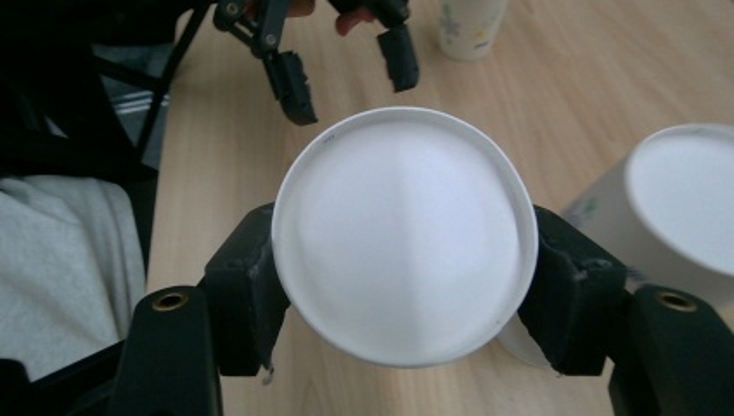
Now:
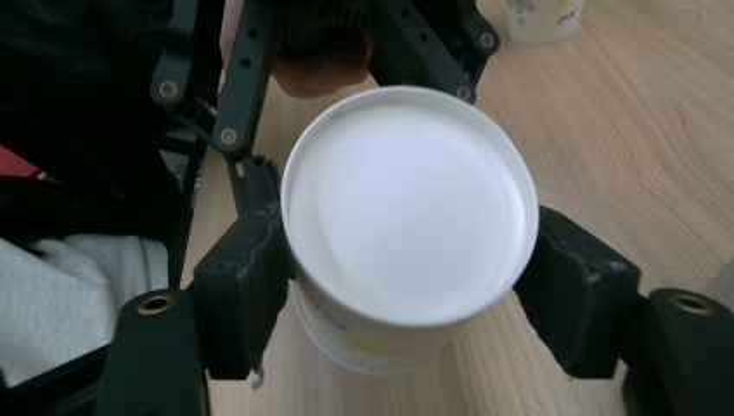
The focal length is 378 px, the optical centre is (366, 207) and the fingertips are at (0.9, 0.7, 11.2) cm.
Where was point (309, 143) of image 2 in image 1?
[297, 169]
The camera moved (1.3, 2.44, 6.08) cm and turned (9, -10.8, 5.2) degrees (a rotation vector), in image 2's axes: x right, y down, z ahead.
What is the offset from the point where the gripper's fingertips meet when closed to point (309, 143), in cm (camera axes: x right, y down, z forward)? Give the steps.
Same point in image 1: (297, 169)
Lens distortion: small
With the camera's turn undone = (297, 169) rotated by (-9, 10.8, -5.2) degrees = (369, 232)
Disparity in y = 232 - 143 = 89 px
Pixels from centre = 232 - 207 = 25 px
Depth = (focal length * move down - pixels from centre * move ahead) / disparity = (378 * 2.44 - 25 * 6.08) / 89 = (922.32 - 152) / 89 = 770.32 / 89 = 8.7 cm
Right of the camera = (x - centre x) * depth / focal length = (309 - 366) * 8.7 / 378 = -1.3 cm
Down from the camera = (y - centre y) * depth / focal length = (143 - 207) * 8.7 / 378 = -1.5 cm
From the fingertips = (right, down, depth) - fingertips = (-1.3, -1.5, 8.7) - (0.9, 0.7, 11.2) = (-2.2, -2.2, -2.5) cm
Is that point where the fingertips would close? no
